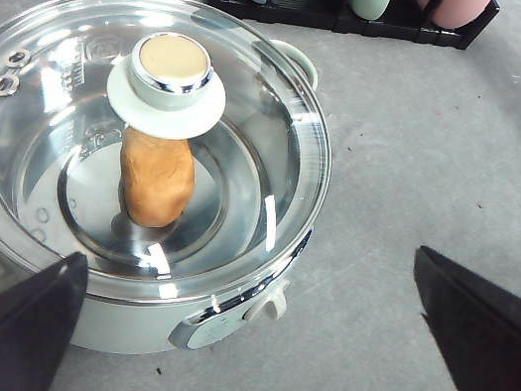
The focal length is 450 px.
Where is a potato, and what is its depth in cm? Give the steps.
Pixel: (158, 167)
Edges: (122, 177), (194, 177)
Size in pixels = 194 − 122 = 72 px
Actual size ≈ 5.2 cm
Depth = focal length × actual size ÷ size in pixels = 450 × 5.2 ÷ 72 = 32.5 cm
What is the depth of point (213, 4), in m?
0.579
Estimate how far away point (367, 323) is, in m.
0.412
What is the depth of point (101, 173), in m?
0.386
